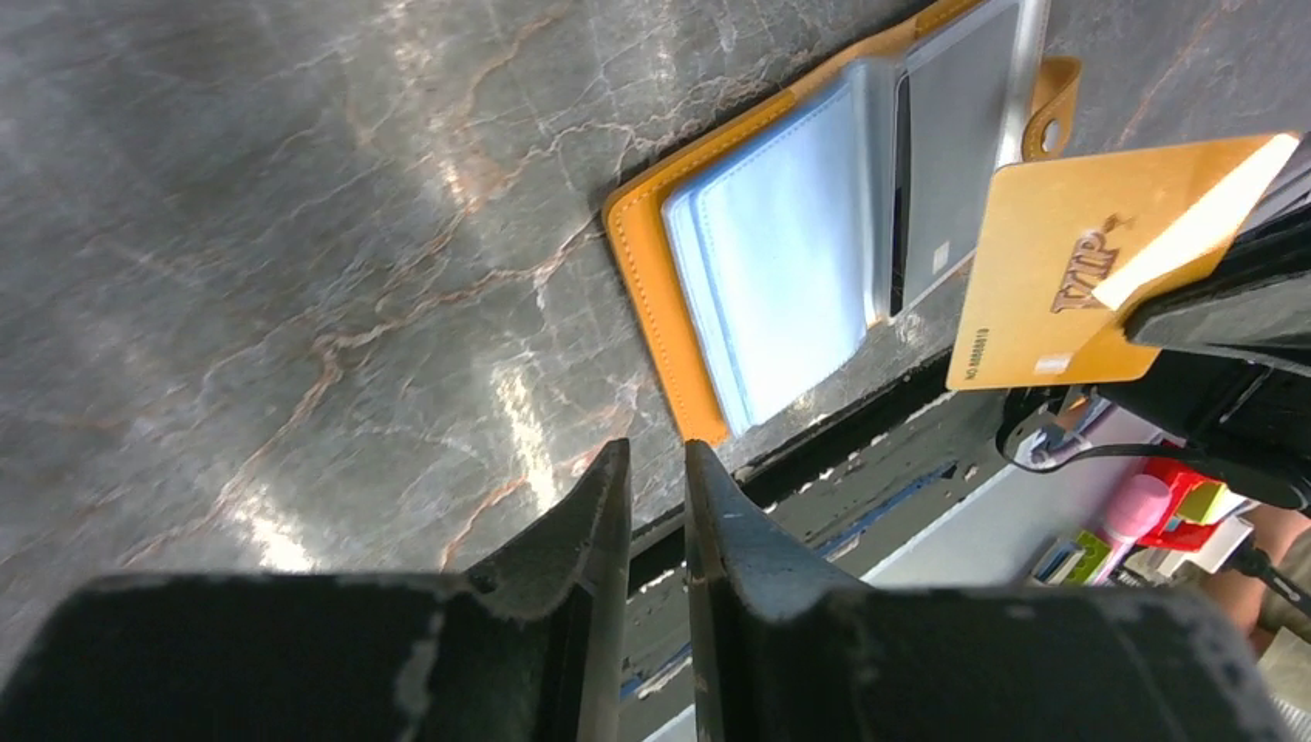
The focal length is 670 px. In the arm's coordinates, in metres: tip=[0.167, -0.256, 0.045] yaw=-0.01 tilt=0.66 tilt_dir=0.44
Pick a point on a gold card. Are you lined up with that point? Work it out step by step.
Gold card: at (1112, 224)
Where the gripper would land if lowered vertically: (569, 370)
Error right in the picture: about 0.098 m
Error up in the picture: about 0.044 m
Picture right, in the arm's axes = (cos(yaw), sin(yaw)) = (cos(-0.01), sin(-0.01)) = (1.000, -0.010)
Picture up, in the arm's axes = (-sin(yaw), cos(yaw)) = (0.010, 1.000)
Move = error right * picture right + error up * picture up = 0.098 * (1.000, -0.010) + 0.044 * (0.010, 1.000) = (0.098, 0.043) m
New position = tip + move = (0.167, -0.256) + (0.098, 0.043) = (0.265, -0.213) m
Length of the move = sqrt(0.098^2 + 0.043^2) = 0.107 m
Lined up (within 0.02 m)? 0.107 >= 0.02, so no
